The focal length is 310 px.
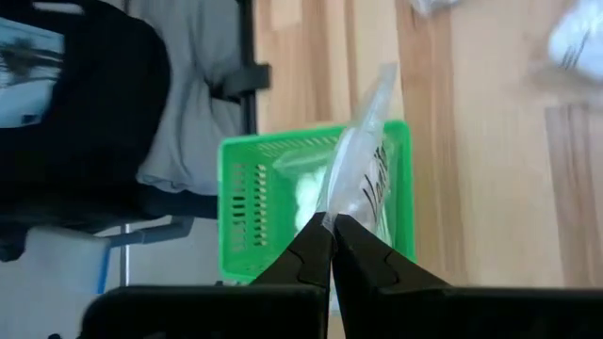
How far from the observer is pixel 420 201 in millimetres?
231

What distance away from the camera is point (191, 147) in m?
0.61

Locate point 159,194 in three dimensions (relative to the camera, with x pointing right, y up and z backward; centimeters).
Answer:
(-30.4, -5.1, -65.1)

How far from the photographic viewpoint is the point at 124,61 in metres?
0.56

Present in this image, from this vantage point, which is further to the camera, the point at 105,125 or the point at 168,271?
the point at 168,271

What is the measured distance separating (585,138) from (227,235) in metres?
0.25

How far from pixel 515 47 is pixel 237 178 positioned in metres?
0.23

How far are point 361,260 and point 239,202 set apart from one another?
20.0cm

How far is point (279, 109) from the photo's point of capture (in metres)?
0.30

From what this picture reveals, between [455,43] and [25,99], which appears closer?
[455,43]

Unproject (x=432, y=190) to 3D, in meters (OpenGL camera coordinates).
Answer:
(0.097, -0.015, -0.228)

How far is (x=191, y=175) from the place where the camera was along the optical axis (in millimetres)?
609

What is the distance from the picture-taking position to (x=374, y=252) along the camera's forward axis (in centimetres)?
7.4

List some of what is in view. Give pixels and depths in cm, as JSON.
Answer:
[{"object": "green tray", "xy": [254, 188], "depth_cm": 27.5}]

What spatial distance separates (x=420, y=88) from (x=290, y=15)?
0.485 ft

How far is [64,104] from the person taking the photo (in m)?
0.49

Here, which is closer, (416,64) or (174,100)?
(416,64)

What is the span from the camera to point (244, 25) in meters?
0.32
